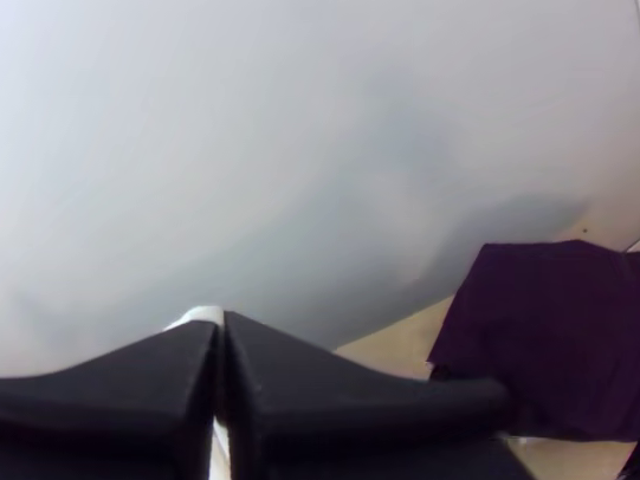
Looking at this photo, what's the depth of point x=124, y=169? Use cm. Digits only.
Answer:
53.3
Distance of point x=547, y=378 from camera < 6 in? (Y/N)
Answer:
N
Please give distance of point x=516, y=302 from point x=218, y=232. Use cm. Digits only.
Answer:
44.6
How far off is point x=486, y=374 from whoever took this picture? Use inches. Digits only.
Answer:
15.7
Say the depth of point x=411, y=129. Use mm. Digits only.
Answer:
553
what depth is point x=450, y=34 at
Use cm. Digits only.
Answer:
47.0
